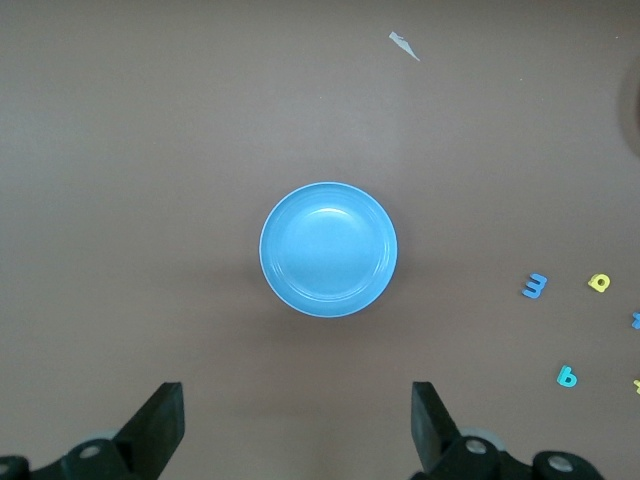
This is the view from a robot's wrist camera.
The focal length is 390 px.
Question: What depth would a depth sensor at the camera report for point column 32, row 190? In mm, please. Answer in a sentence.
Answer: The estimated depth of point column 32, row 190 from the camera is 572 millimeters.

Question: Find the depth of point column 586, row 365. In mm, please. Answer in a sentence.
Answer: The range from the camera to point column 586, row 365 is 606 millimeters.

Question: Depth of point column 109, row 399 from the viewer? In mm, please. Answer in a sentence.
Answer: The range from the camera to point column 109, row 399 is 620 millimeters.

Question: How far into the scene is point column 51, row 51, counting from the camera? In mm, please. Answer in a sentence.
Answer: Point column 51, row 51 lies at roughly 542 millimeters from the camera.

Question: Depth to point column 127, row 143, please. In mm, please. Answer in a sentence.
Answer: Along the camera's viewing axis, point column 127, row 143 is 561 millimeters out.

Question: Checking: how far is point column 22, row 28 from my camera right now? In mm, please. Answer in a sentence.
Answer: Relative to the camera, point column 22, row 28 sits at a depth of 538 millimeters.

